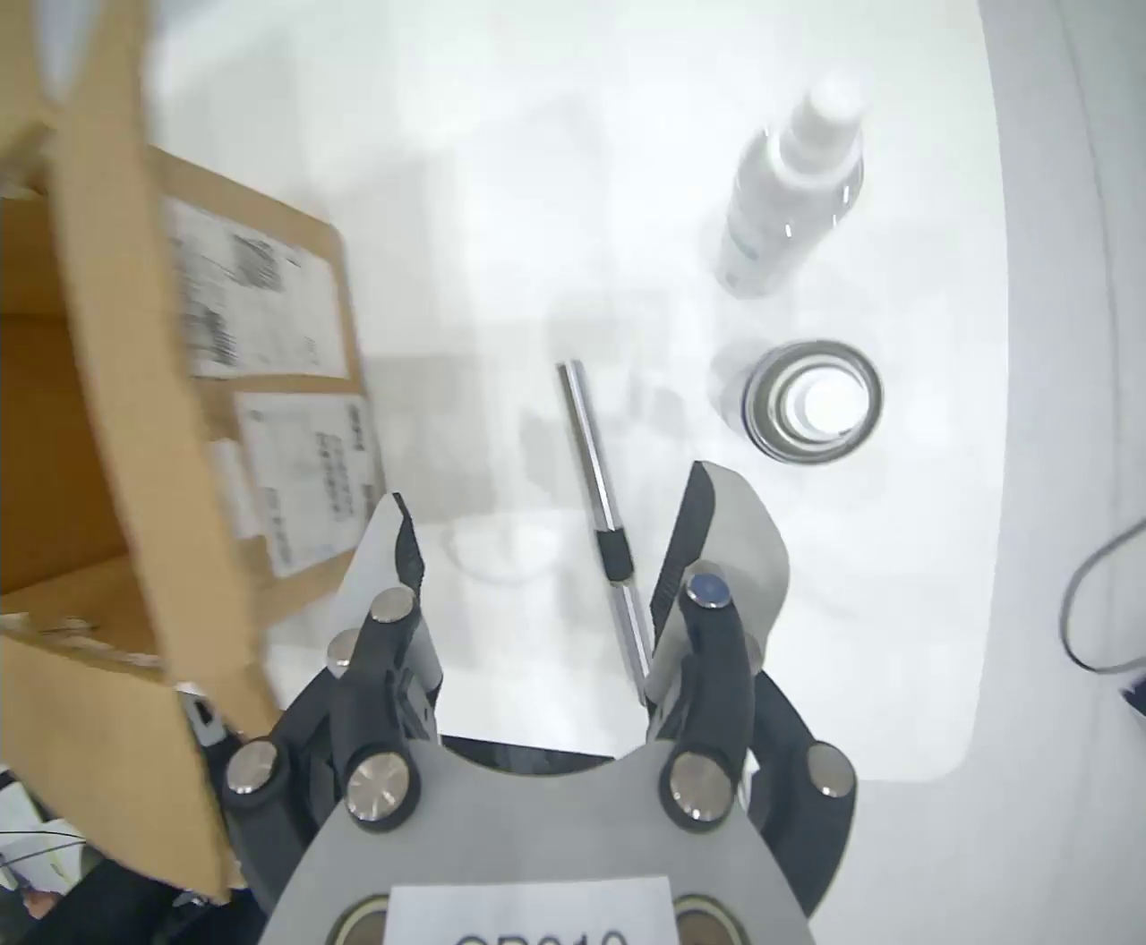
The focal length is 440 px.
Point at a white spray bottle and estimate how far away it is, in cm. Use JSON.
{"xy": [792, 205], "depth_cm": 12.1}
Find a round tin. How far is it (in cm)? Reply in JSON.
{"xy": [812, 404], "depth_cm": 13.6}
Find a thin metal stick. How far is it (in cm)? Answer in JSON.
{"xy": [594, 484], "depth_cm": 26.2}
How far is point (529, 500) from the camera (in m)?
0.287
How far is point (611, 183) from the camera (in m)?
0.233
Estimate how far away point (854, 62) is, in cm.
19.0
